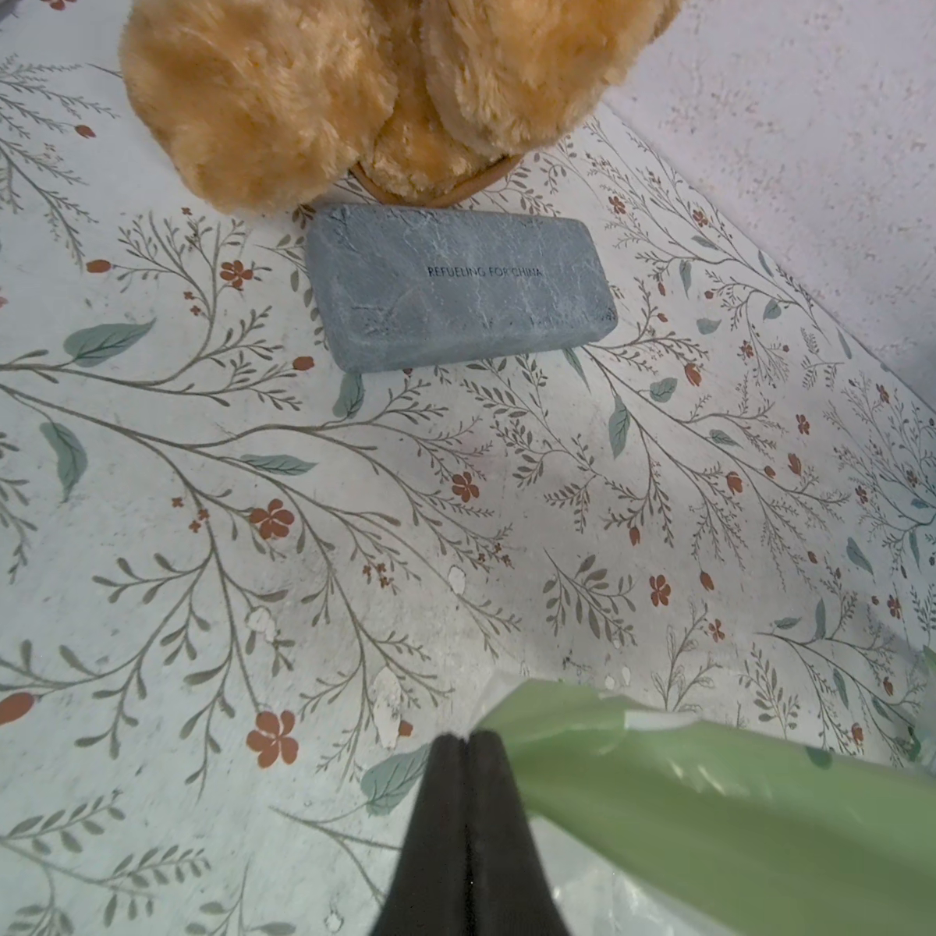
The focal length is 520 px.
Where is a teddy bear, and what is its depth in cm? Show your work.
Position in the image: (278, 92)
Opposite edges: (132, 106), (594, 106)
Apparent size = 594 - 132 = 462 px
True size ~ 14.8 cm
Distance from the camera = focal length * true size / apparent size = 520 * 14.8 / 462 = 16.7 cm
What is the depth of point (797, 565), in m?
0.351
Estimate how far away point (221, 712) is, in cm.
18.8
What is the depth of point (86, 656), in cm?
17.7
